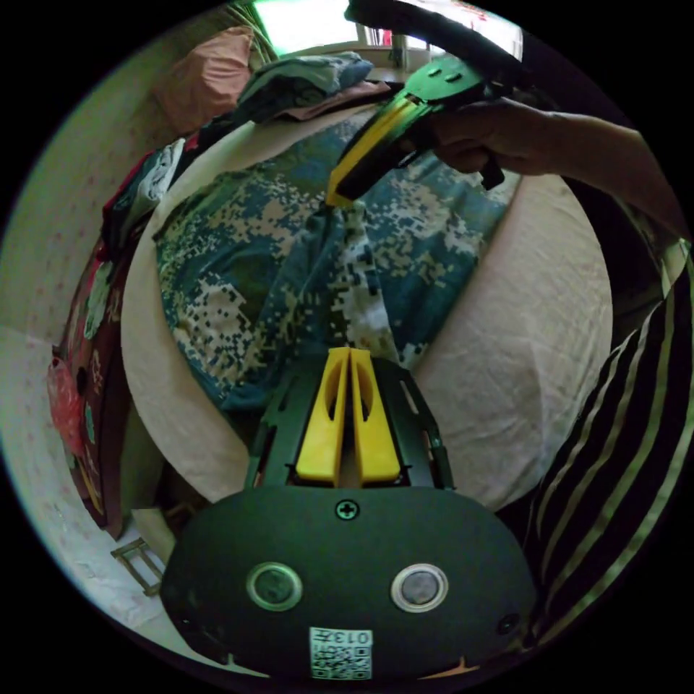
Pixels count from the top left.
Depth difference? the spot at (196, 261) vs. the spot at (515, 379).
75 millimetres.
Depth difference? the spot at (431, 224) vs. the spot at (485, 444).
33 millimetres.
Depth difference? the spot at (303, 205) vs. the spot at (514, 455).
78 millimetres.
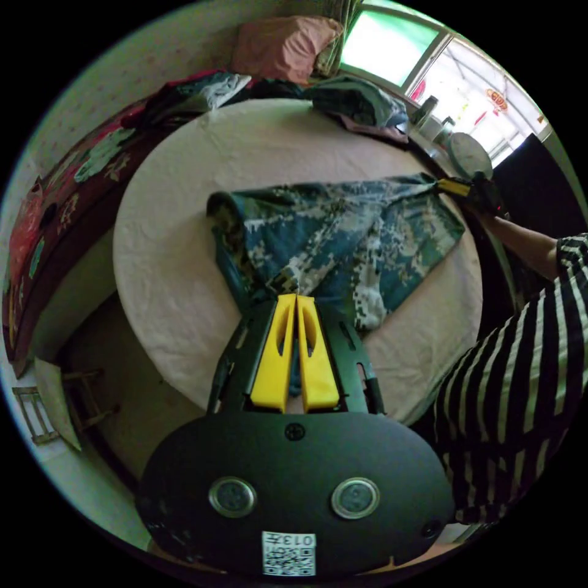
Depth difference? the spot at (304, 182) vs. the spot at (227, 239).
58 millimetres.
Depth difference? the spot at (271, 211) vs. the spot at (148, 297).
60 millimetres.
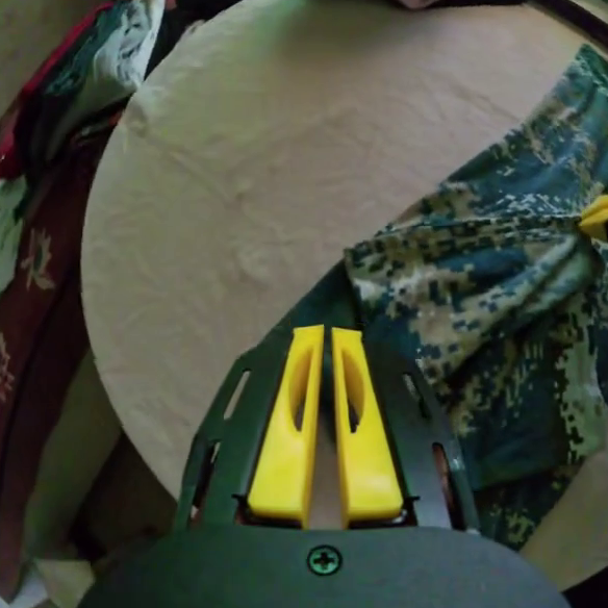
Depth difference? the spot at (244, 166) vs. the spot at (447, 205).
61 millimetres.
